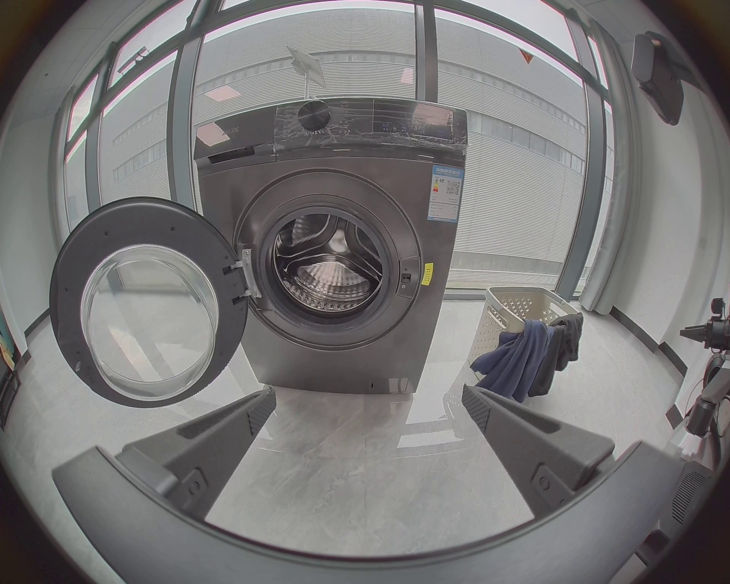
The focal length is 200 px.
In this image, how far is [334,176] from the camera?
0.35m

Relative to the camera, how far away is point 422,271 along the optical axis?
43.9 centimetres

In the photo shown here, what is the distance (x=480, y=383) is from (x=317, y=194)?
789 mm

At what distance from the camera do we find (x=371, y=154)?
0.33 meters

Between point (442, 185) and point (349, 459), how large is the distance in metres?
0.74

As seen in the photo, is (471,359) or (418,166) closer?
(418,166)

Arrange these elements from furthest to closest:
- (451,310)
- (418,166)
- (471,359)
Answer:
(451,310), (471,359), (418,166)

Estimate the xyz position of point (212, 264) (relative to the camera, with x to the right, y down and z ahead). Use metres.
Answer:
(-0.323, -0.059, 0.353)

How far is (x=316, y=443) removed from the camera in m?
0.51

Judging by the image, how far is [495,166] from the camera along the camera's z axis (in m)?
0.97

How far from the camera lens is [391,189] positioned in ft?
1.18

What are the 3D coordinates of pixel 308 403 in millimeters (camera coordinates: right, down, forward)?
(-200, 401, 634)

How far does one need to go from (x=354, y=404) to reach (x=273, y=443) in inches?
11.94

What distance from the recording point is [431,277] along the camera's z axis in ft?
1.46

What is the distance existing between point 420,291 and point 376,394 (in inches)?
17.47

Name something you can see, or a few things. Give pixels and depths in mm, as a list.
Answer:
- grey washing machine (334, 251): 727 mm

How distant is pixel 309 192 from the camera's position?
1.218 ft

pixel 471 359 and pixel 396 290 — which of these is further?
pixel 471 359
